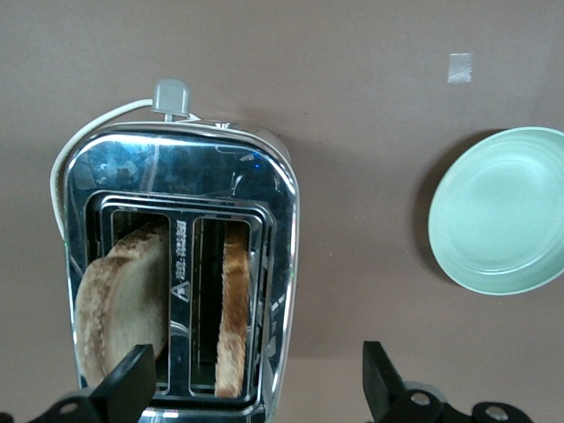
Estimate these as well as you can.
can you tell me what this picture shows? a shiny toaster with bread in both slots sits on a brownish-grey surface beside a pale green plate, with dark gripper fingers at the bottom edge.
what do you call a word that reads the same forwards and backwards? it's called a palindrome.
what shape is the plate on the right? the plate is round.
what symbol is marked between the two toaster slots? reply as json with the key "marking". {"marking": "triangle warning symbol"}
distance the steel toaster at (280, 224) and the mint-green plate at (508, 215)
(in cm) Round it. 33
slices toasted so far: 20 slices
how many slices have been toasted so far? 20 slices have been toasted so far.
